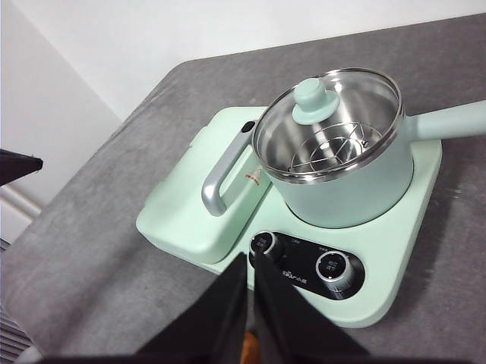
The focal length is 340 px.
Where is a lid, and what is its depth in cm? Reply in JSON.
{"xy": [335, 121], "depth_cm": 35.6}
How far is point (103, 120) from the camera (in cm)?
162.7
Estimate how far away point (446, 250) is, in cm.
35.8
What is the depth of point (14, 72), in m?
1.322
